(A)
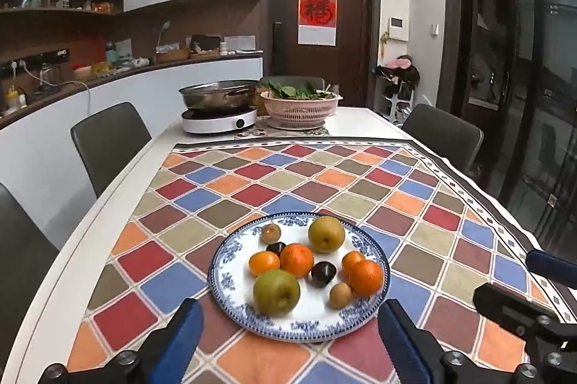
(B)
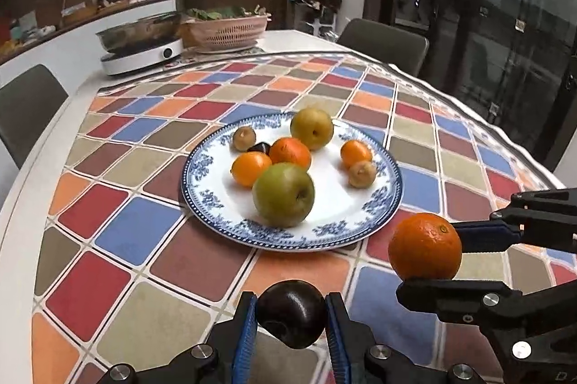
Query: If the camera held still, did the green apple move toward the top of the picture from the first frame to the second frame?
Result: Yes
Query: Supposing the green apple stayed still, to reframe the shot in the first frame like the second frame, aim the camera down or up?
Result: Down
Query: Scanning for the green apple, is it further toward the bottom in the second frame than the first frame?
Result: No
